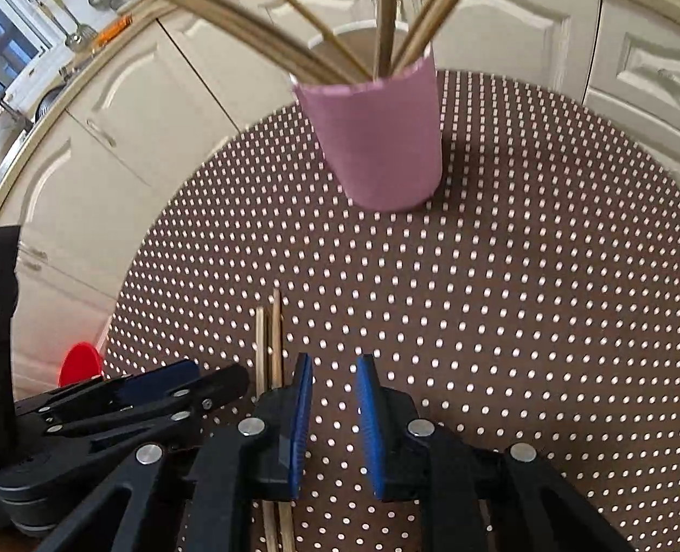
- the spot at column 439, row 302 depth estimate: 191 mm.
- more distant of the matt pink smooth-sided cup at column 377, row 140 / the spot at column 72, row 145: The spot at column 72, row 145.
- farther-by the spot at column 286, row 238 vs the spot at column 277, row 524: 82 mm.
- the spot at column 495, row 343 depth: 171 mm.
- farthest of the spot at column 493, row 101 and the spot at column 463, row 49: The spot at column 463, row 49.
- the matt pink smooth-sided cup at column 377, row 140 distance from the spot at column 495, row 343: 129 mm.
